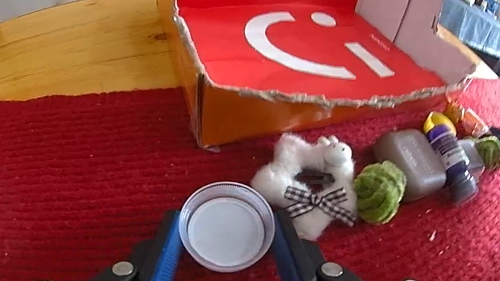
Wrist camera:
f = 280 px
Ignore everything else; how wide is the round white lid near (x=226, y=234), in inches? The real-world width of the round white lid near (x=226, y=234) is close to 1.6 inches.
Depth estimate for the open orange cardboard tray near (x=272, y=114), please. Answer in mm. Measured from the camera, the open orange cardboard tray near (x=272, y=114) is 145 millimeters away.
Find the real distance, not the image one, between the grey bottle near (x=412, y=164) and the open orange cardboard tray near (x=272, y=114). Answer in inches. Between the grey bottle near (x=412, y=164) and the open orange cardboard tray near (x=272, y=114), the distance is 3.8 inches.
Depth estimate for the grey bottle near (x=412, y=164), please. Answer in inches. The z-distance from the camera to the grey bottle near (x=412, y=164) is 5.8 inches.
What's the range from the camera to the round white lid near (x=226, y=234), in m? The round white lid near (x=226, y=234) is at a depth of 0.115 meters.
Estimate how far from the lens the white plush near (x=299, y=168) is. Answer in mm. From where the picture was taken, the white plush near (x=299, y=168) is about 149 millimeters away.
